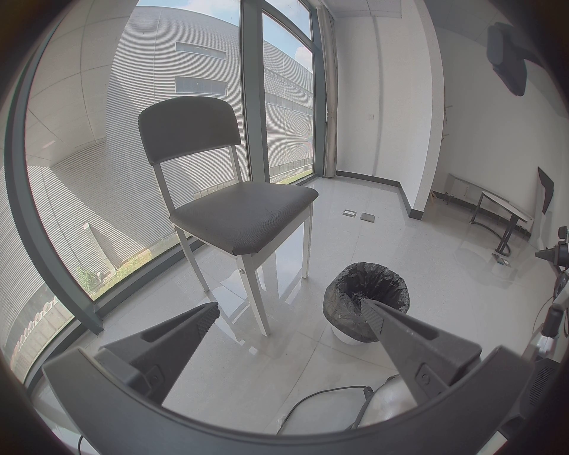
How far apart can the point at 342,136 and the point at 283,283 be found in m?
2.579

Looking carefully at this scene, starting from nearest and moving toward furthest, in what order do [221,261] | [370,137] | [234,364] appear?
1. [234,364]
2. [221,261]
3. [370,137]

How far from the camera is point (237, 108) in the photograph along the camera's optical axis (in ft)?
3.340

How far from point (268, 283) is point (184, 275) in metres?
0.471

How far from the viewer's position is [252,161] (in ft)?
4.156

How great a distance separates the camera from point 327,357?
0.431 metres

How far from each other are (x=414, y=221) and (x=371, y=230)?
575mm

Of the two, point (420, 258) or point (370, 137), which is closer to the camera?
point (420, 258)

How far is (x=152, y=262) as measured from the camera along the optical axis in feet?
2.386

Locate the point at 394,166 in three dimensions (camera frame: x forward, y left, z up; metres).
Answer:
(2.062, -1.776, 1.006)

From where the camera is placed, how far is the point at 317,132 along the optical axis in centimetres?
218.7

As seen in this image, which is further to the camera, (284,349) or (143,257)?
(143,257)

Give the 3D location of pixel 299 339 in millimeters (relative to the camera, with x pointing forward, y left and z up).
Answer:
(495, -56, -412)

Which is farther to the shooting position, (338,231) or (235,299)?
(338,231)

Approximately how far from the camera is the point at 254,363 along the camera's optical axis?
41.6 centimetres

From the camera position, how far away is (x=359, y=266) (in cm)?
49.4

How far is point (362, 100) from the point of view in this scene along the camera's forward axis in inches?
71.75

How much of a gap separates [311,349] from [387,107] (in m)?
2.987

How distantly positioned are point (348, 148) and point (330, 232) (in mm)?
1994

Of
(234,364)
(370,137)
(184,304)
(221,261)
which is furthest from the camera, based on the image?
(370,137)

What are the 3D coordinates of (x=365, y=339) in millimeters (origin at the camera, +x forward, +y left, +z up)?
(352, -232, -319)

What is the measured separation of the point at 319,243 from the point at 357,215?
1.903 ft

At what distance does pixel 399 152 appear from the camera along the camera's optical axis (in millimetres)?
1929
